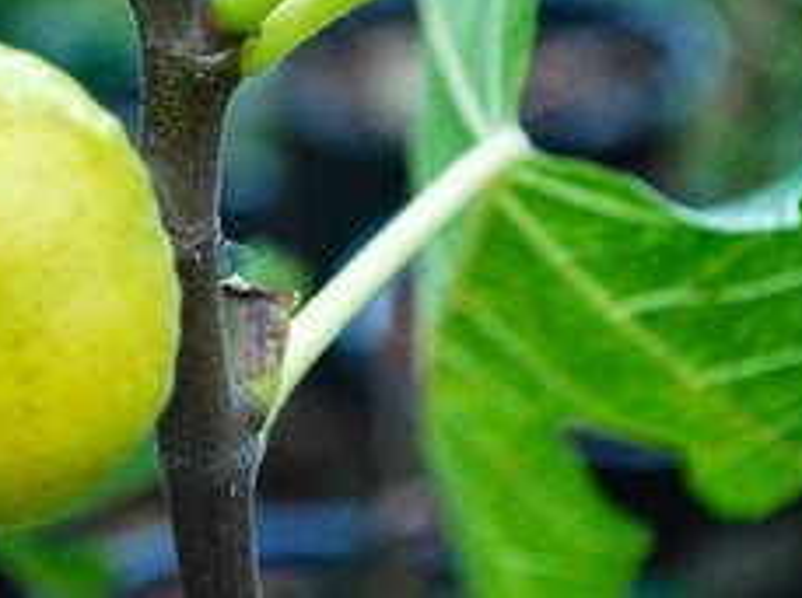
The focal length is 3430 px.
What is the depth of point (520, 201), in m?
0.454
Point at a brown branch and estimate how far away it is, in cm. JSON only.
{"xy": [194, 232], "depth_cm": 32.4}
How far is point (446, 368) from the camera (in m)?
0.504
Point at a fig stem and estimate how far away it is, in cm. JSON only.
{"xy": [393, 253], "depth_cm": 38.7}
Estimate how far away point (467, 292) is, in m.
0.479
